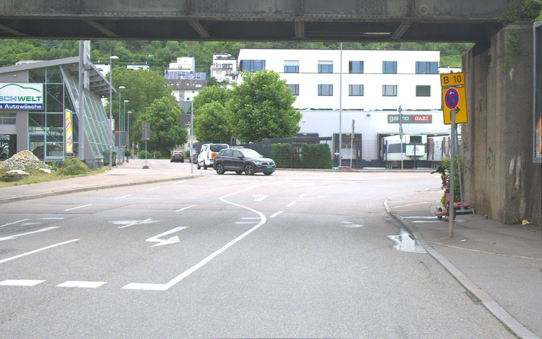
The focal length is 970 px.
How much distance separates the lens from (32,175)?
1727 inches

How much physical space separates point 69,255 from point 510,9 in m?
11.5

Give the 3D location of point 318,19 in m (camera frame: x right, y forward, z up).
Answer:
(1.09, 21.21, 3.20)

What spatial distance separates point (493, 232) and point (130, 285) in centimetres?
991

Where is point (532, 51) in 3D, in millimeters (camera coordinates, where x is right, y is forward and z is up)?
(5521, 20308, 2383)

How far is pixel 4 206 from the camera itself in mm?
28606

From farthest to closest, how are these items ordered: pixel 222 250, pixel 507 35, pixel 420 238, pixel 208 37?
pixel 208 37 → pixel 507 35 → pixel 420 238 → pixel 222 250

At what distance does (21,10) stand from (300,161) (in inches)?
1900

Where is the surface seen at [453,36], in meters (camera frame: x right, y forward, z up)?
(4.79, 25.15, 3.35)

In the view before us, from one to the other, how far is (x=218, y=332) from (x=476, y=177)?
57.0ft

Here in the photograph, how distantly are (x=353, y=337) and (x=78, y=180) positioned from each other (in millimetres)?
35883

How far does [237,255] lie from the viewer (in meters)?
15.4

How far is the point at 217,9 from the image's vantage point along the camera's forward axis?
21354mm

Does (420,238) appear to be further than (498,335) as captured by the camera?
Yes

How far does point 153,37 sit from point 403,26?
6.64 meters

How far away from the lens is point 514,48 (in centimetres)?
2035

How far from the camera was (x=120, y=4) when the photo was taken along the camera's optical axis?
21.5 metres

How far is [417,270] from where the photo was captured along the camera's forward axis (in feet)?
44.7

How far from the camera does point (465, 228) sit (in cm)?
2040

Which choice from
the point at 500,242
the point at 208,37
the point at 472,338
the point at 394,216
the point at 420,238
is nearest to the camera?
the point at 472,338

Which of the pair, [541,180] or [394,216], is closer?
[541,180]

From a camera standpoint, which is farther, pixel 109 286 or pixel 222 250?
pixel 222 250

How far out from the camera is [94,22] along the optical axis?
22378 mm
